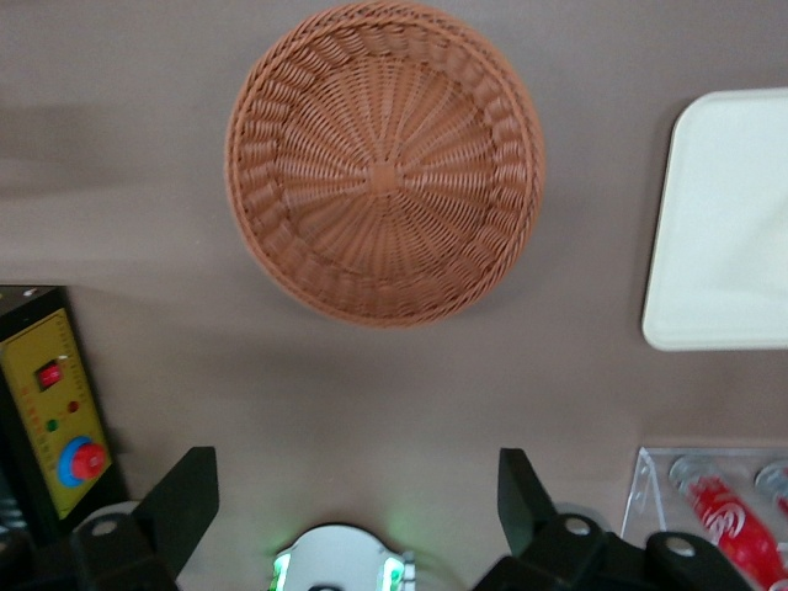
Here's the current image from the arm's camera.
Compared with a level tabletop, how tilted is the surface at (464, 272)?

~49 deg.

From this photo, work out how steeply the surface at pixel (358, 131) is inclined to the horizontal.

~2 deg.

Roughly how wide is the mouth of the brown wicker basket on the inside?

~10.8 inches.

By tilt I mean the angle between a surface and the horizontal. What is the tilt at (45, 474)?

~81 deg.

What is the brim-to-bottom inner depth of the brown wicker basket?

~1.9 inches.

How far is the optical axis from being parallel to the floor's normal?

~22 deg.

